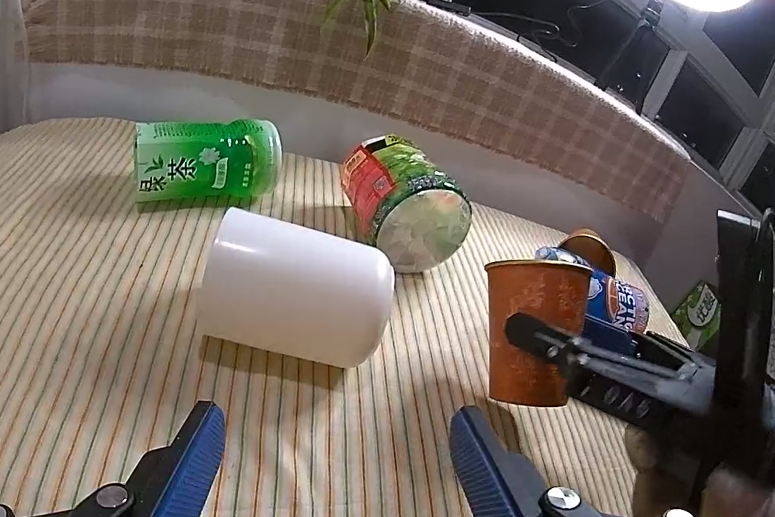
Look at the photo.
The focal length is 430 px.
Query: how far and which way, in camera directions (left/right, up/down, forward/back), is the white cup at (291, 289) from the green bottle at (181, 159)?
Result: 9.1 cm to the right; 9.9 cm down; 8.2 cm back
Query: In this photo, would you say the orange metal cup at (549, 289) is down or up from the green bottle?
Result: down
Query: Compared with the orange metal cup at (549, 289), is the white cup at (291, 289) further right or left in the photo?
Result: left
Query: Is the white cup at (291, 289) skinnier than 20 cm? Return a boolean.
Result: true
